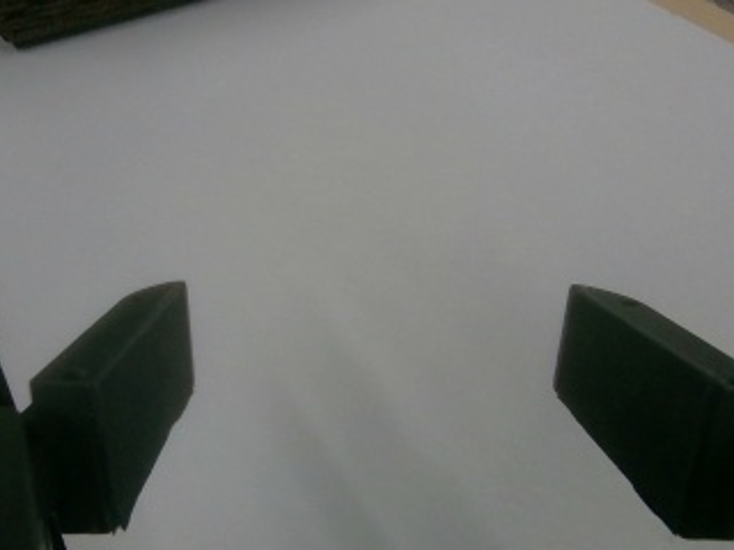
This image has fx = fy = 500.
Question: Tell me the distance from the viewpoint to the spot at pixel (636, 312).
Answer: 87 millimeters, roughly.

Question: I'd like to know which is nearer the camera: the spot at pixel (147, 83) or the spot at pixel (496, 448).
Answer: The spot at pixel (496, 448), I think.

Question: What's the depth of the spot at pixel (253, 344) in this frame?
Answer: Roughly 205 millimeters.

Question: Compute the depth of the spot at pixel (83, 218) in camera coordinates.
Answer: It's about 233 millimeters away.

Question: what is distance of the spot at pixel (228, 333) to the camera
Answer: The spot at pixel (228, 333) sits about 207 millimeters away.

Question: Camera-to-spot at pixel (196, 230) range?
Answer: I'd estimate 236 millimeters.

